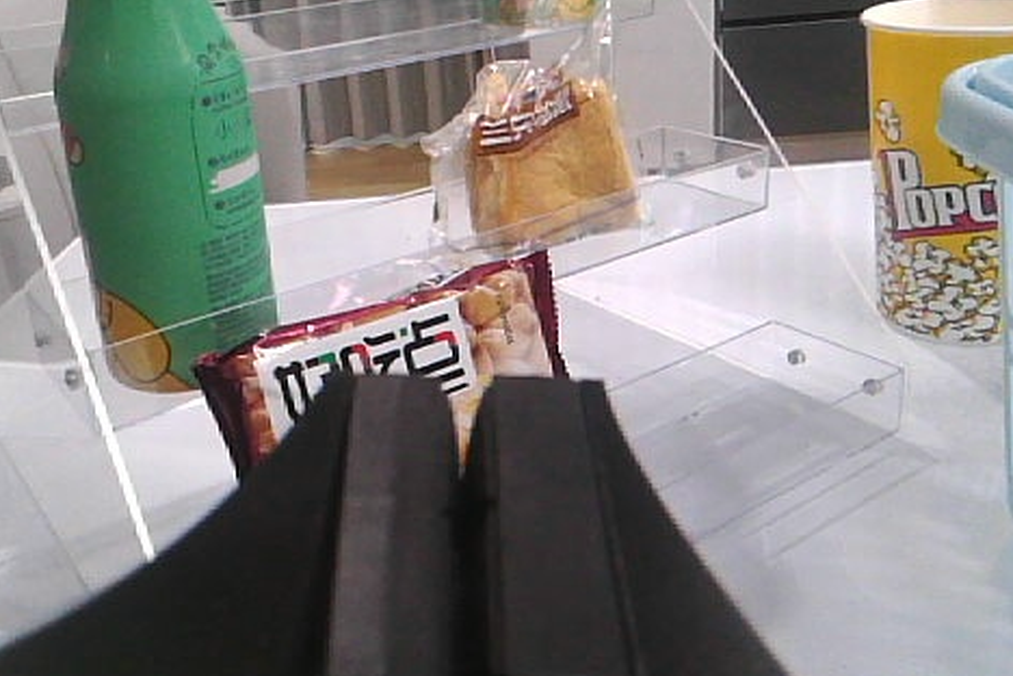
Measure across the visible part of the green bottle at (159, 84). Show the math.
True size ≈ 6.3 cm
Edges: (57, 101), (245, 70)
Size in the image = √((245 − 57)² + (101 − 70)²) = 191 px
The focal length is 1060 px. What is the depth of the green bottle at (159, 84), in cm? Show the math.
Depth = focal length × true size ÷ size in the image = 1060 × 6.3 ÷ 191 = 35.0 cm
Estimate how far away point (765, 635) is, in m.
0.390
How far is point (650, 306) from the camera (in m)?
0.678
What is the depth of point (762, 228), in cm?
80.1
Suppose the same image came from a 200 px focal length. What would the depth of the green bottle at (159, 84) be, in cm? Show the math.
Depth = focal length × true size ÷ size in the image = 200 × 6.3 ÷ 191 = 6.6 cm
